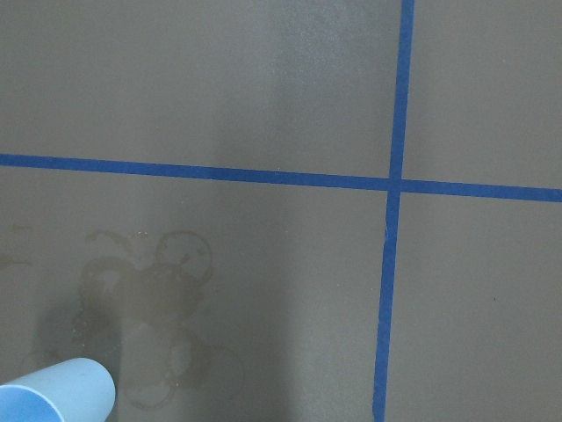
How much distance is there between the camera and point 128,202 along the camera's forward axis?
334 mm

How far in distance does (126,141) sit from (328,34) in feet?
0.610

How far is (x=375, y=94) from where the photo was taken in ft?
1.054

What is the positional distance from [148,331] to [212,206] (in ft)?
0.376

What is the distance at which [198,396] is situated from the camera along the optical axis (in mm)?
329

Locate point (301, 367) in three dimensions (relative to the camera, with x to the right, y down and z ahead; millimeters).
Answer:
(16, 127, 324)

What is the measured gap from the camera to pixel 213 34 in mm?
330

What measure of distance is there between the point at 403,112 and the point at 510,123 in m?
0.083

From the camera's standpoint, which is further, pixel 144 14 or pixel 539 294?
pixel 144 14

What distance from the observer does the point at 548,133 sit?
313mm

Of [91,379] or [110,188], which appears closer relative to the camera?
[91,379]

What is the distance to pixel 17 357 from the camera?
339 millimetres

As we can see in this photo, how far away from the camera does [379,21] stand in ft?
1.054

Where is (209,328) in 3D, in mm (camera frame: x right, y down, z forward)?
(-58, 96, 328)

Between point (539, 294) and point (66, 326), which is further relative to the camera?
point (66, 326)

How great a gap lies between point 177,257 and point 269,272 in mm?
76

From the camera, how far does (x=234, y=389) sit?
0.327 metres

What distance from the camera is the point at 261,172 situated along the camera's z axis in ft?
1.072

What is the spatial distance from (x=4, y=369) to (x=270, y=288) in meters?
0.236

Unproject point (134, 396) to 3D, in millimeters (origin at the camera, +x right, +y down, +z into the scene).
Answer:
(-120, 154, 332)

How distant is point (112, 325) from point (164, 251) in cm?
7.6
